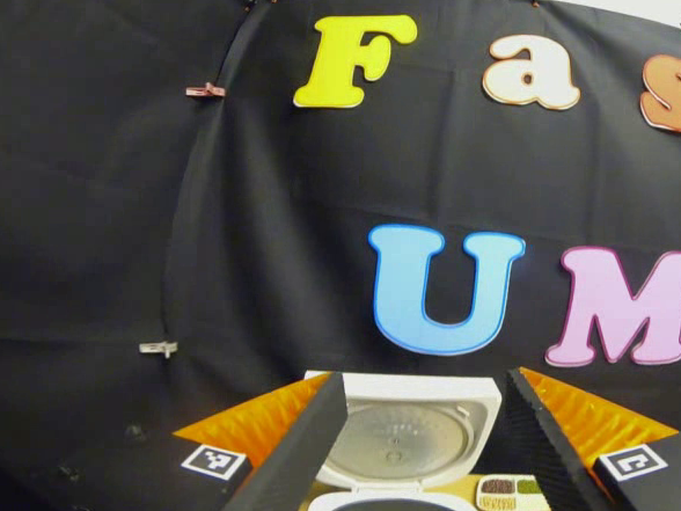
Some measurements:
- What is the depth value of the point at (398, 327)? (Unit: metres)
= 0.774
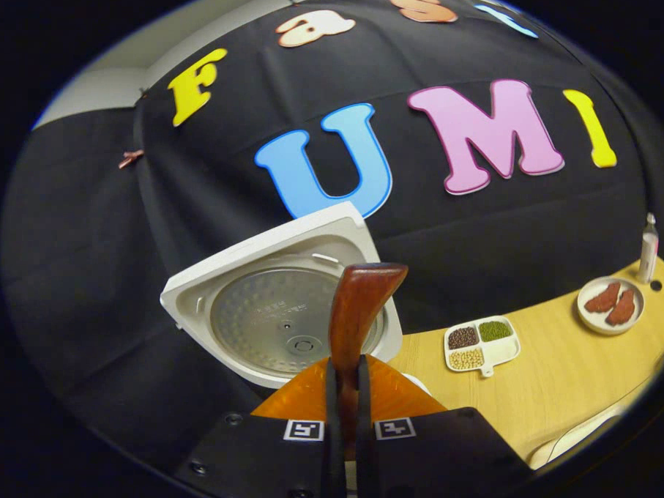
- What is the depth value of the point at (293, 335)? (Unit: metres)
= 0.250
